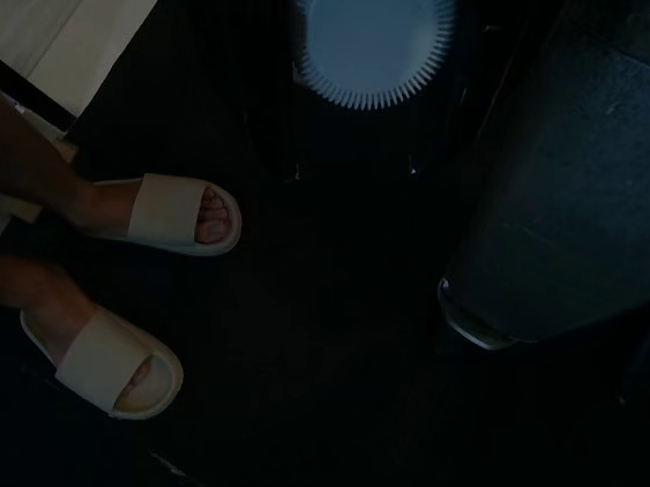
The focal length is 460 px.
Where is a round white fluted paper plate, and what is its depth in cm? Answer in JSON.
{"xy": [373, 0], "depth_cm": 6.9}
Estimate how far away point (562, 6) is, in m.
0.065
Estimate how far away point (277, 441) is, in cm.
52.7
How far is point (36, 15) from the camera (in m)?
0.739
